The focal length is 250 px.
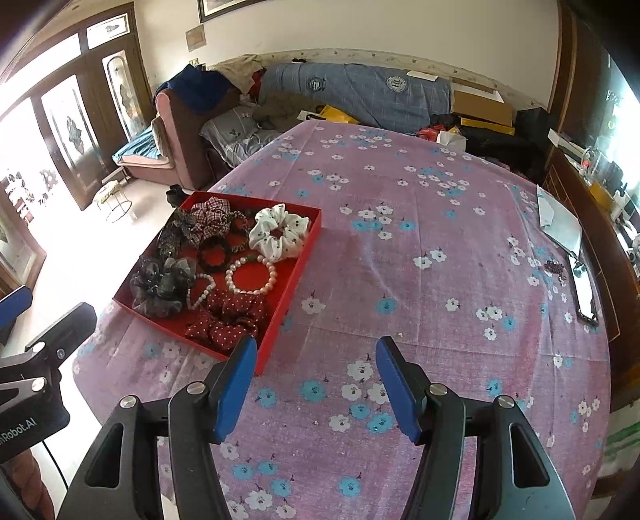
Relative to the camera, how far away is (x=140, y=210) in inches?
70.18

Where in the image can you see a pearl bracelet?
(251,276)

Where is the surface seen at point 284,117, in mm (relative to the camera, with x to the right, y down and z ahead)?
(-223, -1109, 1456)

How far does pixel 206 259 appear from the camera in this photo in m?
0.330

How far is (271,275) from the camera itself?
31.0 cm

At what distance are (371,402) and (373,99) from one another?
5.465 feet

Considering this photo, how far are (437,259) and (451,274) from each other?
0.031 metres

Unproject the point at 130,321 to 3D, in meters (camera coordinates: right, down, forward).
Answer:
(-0.271, 0.065, 0.278)

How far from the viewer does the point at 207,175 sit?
5.750ft

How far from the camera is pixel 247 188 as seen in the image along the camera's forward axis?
1.452 ft

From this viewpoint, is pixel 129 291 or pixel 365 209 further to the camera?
pixel 365 209

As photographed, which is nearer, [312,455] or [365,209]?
[312,455]

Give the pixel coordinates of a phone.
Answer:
(583,287)

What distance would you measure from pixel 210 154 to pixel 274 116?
561 mm

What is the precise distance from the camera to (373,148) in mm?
538

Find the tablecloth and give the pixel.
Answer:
(420, 240)

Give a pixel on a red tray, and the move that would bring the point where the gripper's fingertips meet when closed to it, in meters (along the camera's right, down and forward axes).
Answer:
(295, 276), offset (-0.026, -0.036, 0.165)

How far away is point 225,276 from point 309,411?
201mm

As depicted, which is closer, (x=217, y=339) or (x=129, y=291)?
(x=217, y=339)

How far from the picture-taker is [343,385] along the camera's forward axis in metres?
0.236

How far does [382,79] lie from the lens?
116.4 cm
